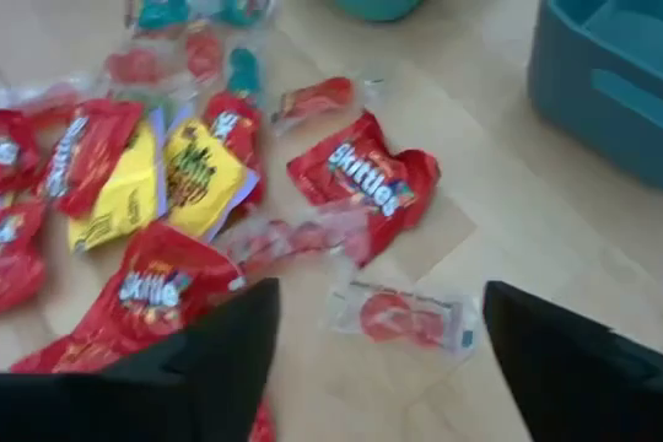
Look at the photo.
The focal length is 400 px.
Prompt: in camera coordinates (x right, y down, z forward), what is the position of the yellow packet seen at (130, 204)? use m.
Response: (-0.130, -0.012, 0.240)

